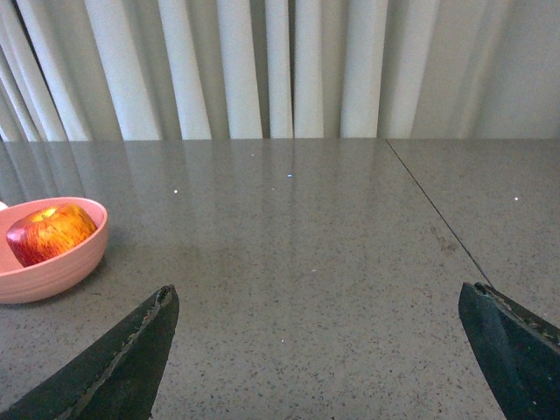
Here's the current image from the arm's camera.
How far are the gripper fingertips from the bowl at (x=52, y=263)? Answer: That's about 0.270 m.
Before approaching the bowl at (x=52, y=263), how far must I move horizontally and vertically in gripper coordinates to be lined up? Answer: Move the gripper 0.196 m to the left and 0.108 m down.
